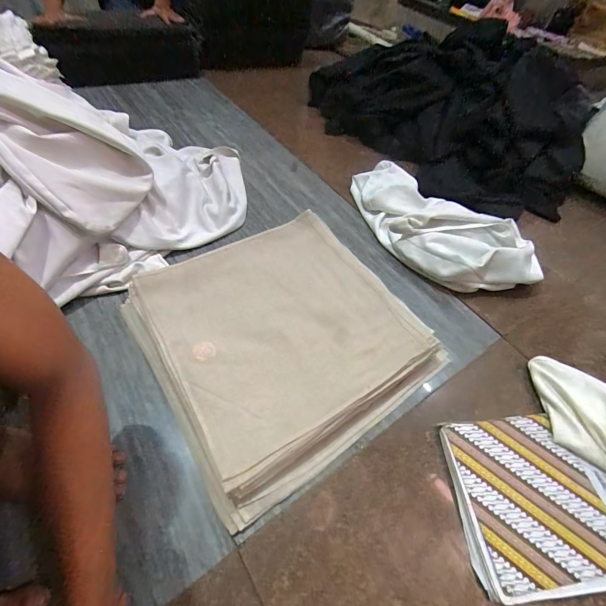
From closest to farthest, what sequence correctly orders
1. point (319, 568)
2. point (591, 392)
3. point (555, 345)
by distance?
point (319, 568)
point (591, 392)
point (555, 345)

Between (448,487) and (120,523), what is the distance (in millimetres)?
459

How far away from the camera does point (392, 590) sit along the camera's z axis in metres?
0.392

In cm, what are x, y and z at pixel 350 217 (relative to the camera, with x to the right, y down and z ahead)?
(12.7, -22.6, 82.9)

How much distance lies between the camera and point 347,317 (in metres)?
0.562

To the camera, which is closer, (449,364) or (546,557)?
(546,557)

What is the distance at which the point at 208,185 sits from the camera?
79.8 centimetres

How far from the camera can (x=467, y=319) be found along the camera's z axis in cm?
65.3

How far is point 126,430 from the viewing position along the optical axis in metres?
0.477

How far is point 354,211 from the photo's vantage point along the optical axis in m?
0.842

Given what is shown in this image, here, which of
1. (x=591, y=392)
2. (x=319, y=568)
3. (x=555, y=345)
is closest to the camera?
(x=319, y=568)

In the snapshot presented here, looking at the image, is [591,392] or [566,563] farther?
[591,392]

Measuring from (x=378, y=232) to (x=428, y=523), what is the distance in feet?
2.000

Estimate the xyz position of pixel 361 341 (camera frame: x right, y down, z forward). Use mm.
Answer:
(100, 66, 533)

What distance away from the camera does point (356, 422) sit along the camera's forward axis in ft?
1.620

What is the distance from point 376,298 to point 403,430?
23.2 centimetres

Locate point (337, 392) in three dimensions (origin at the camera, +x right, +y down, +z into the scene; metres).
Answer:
(0.053, 0.136, 0.476)

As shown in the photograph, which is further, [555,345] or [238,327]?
[555,345]

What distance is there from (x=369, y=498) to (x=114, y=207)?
26.73 inches

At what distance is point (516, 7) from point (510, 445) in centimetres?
259.6

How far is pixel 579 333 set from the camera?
0.655 m

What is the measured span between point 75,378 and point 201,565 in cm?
28.2

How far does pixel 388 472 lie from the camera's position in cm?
47.5
